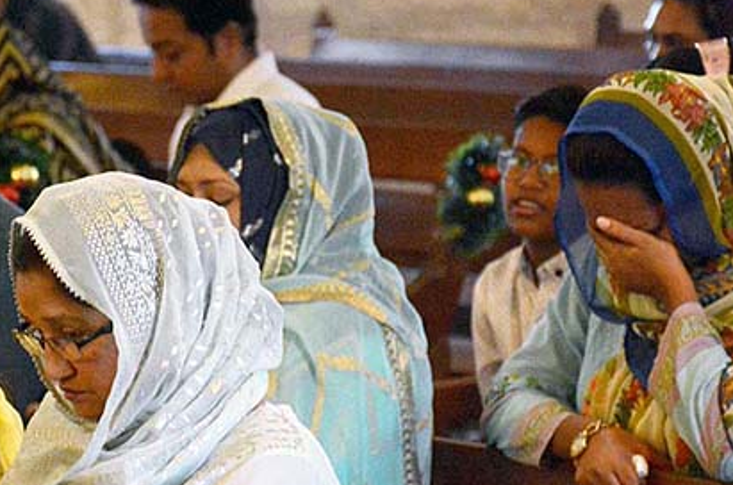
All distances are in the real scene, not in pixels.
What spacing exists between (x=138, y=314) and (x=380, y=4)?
8541mm

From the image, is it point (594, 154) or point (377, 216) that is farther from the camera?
point (377, 216)

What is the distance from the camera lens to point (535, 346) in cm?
347

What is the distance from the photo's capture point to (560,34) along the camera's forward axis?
10418 millimetres

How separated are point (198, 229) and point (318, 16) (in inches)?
301

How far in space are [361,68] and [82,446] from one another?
5.80 meters

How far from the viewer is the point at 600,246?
10.2 feet

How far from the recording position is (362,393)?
3275 millimetres

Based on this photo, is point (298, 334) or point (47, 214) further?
point (298, 334)

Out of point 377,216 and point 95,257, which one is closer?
point 95,257

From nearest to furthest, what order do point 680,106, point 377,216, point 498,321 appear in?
point 680,106 < point 498,321 < point 377,216

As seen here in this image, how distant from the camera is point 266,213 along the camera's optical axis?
348 centimetres

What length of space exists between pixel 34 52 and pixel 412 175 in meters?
1.80

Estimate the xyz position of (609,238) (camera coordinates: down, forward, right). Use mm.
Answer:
(-6, 3103, 353)

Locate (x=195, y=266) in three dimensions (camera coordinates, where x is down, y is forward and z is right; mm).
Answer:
(27, 2372, -193)

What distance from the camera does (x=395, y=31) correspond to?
10.7 metres

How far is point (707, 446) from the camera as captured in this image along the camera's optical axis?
2968 millimetres

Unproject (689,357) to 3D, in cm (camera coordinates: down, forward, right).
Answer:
(16, 299, 45)

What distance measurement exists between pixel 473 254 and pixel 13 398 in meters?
1.73

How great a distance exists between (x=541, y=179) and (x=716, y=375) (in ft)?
3.67

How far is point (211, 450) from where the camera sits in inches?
92.6

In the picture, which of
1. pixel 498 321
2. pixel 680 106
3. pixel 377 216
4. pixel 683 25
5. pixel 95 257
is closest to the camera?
pixel 95 257

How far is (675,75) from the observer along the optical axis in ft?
10.4
